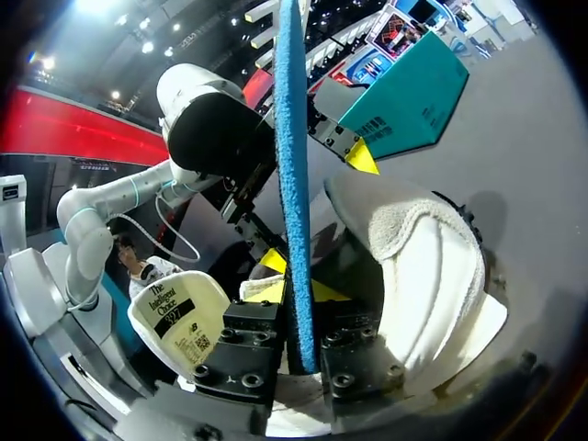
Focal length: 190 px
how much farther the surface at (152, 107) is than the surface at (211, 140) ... 378.9 cm
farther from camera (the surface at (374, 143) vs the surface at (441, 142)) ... The surface at (374, 143)
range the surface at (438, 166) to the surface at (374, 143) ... 22.8 cm
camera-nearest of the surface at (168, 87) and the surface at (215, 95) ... The surface at (215, 95)
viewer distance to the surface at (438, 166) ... 21.4 cm
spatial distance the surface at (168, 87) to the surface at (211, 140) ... 18.9 cm
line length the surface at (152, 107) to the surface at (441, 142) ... 656.9 cm
